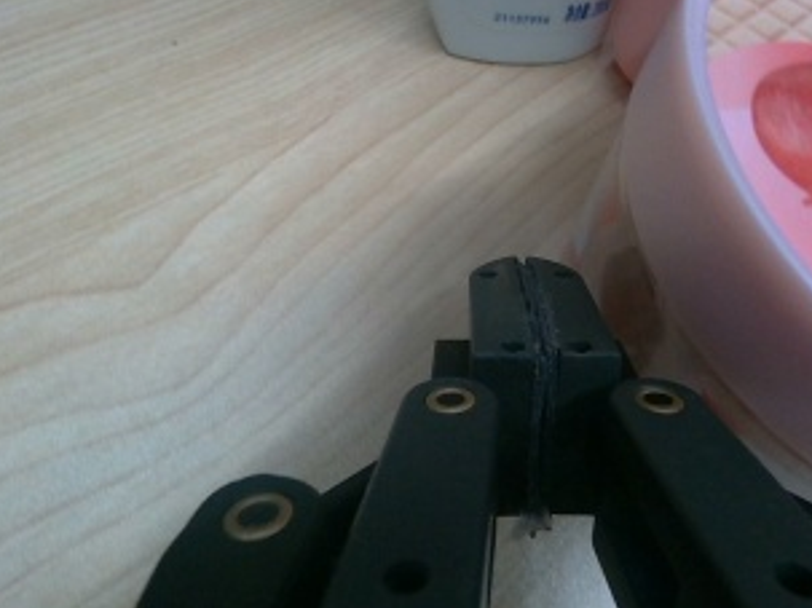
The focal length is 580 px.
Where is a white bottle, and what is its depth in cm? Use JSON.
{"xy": [518, 14], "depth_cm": 14.3}
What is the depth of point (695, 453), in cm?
6.2
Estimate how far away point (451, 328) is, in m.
0.125
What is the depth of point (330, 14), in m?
0.161
